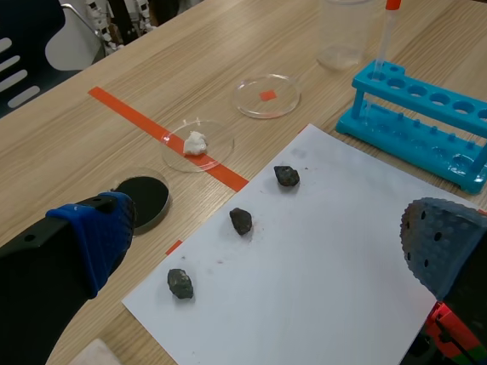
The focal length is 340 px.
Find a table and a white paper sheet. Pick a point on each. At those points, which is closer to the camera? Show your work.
Table: at (56, 158), depth ≈ 44.0 cm
White paper sheet: at (321, 311), depth ≈ 28.5 cm
Depths: 28.5 < 44.0
Closer to the camera: white paper sheet
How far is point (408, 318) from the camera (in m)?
0.274
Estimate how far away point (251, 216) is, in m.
0.350
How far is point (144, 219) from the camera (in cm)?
35.6
